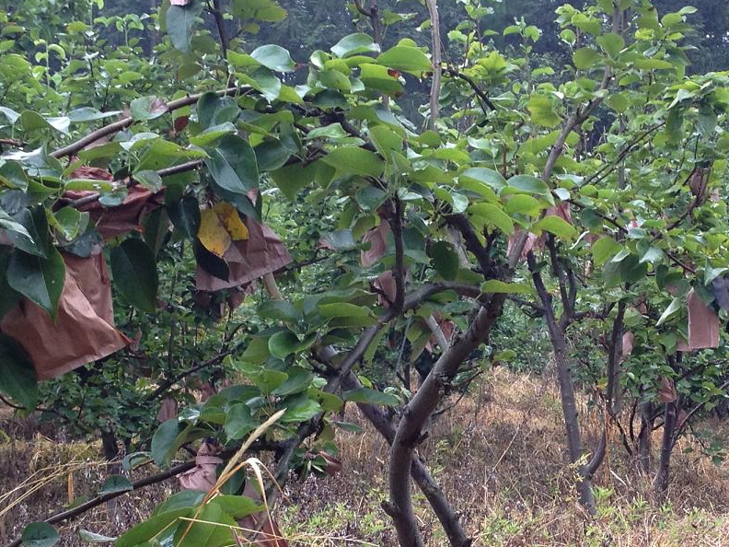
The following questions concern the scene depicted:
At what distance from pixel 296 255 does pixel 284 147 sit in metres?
2.13

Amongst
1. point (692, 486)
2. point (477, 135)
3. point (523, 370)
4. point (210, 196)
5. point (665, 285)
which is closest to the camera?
point (210, 196)

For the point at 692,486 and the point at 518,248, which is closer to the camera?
the point at 518,248

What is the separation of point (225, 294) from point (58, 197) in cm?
91

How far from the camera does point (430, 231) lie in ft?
7.15

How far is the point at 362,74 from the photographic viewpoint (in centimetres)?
176

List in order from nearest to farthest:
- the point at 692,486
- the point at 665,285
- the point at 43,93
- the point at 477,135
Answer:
the point at 665,285 → the point at 477,135 → the point at 43,93 → the point at 692,486

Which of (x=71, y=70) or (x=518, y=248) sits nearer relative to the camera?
(x=518, y=248)

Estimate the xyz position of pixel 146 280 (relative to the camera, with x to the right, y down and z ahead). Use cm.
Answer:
(-29, 1, 168)

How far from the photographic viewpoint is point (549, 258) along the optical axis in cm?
386

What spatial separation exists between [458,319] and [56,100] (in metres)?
3.34

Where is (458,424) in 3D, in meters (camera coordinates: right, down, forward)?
(0.81, 1.30, 10.00)

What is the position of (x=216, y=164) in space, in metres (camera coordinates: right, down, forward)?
(-0.19, -0.14, 1.58)

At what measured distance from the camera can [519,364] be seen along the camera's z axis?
39.6ft

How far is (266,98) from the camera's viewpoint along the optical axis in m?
1.68

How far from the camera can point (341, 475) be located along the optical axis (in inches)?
279

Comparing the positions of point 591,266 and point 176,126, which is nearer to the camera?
point 176,126

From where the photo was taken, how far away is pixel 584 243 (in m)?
2.59

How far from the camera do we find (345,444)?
28.0 ft

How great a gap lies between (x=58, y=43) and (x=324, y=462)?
18.5 feet

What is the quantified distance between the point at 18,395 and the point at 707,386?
6.81 meters

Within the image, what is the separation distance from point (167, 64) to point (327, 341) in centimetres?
113

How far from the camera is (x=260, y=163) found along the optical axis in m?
1.72
